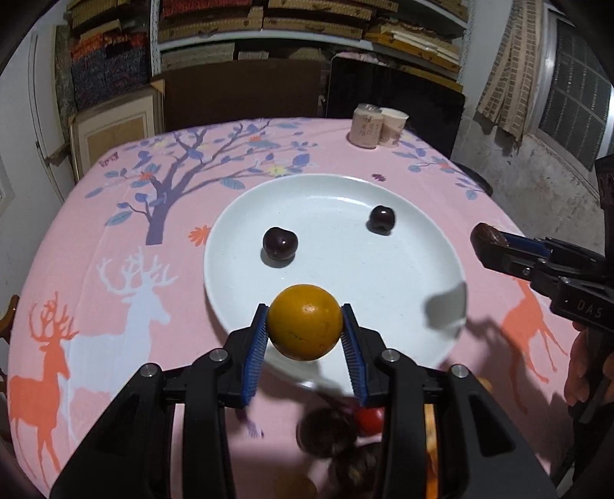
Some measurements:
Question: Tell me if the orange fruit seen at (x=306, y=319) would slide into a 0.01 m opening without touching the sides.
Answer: Nope

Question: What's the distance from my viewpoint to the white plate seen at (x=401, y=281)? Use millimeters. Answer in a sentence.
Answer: The camera is separated from the white plate seen at (x=401, y=281) by 230 mm.

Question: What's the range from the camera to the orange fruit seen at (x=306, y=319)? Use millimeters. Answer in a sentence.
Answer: The camera sees the orange fruit seen at (x=306, y=319) at a depth of 100 mm.

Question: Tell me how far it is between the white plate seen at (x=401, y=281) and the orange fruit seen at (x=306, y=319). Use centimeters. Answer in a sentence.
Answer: Going straight from the white plate seen at (x=401, y=281) to the orange fruit seen at (x=306, y=319) covers 16.5 cm.

